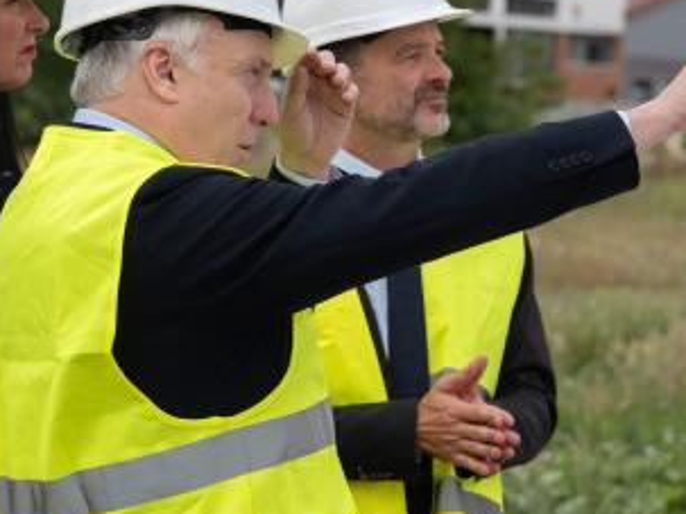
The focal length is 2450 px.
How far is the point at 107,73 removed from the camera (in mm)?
3784

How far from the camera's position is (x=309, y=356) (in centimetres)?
369

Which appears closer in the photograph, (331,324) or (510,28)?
(331,324)

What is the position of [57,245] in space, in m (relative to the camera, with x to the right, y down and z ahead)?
(-0.41, -0.02, 3.55)

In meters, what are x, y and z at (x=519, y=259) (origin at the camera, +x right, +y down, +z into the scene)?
(0.35, 0.00, 4.91)

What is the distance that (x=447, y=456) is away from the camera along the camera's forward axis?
177 inches

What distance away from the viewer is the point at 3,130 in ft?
14.8

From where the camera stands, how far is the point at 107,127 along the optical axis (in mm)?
3745

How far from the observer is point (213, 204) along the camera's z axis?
3.43 m

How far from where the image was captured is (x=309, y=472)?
3644 millimetres

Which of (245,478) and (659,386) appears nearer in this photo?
(245,478)

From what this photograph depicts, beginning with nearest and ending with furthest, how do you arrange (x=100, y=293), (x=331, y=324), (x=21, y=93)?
(x=100, y=293) < (x=331, y=324) < (x=21, y=93)

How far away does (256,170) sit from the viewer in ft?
15.1

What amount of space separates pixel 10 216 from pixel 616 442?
836 centimetres

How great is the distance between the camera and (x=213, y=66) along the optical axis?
3.75 m

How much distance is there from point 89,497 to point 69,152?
52cm

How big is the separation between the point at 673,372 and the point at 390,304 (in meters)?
9.97

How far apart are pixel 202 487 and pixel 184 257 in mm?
349

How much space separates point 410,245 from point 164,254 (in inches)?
13.8

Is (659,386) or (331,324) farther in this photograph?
(659,386)

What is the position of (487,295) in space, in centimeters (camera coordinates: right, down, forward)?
(29, 8, 482)

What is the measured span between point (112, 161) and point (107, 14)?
293 millimetres

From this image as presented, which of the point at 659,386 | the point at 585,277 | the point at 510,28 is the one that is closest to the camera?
the point at 659,386
